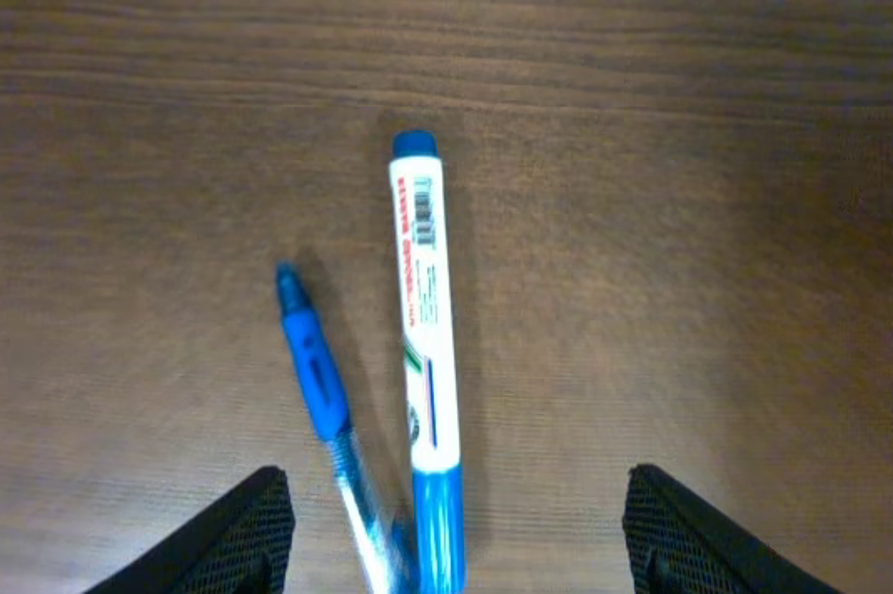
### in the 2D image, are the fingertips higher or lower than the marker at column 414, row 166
In the 2D image, the fingertips appear lower than the marker at column 414, row 166.

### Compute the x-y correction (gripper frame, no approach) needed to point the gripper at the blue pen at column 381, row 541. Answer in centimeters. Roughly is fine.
It's 3 centimeters to the left and 7 centimeters down.

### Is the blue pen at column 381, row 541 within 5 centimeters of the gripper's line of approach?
No

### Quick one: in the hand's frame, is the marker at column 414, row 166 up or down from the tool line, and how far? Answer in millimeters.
The gripper's vertical error to the marker at column 414, row 166, expressed in its own frame, is 38 millimeters up.

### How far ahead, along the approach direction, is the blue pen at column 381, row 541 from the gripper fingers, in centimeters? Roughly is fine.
Close to 5 centimeters.

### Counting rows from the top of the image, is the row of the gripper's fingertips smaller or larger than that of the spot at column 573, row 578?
The row number is smaller for the gripper's fingertips.

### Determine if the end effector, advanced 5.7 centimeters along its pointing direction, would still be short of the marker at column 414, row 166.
Yes

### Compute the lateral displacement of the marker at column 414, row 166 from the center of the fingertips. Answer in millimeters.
Close to 14 millimeters to the left.

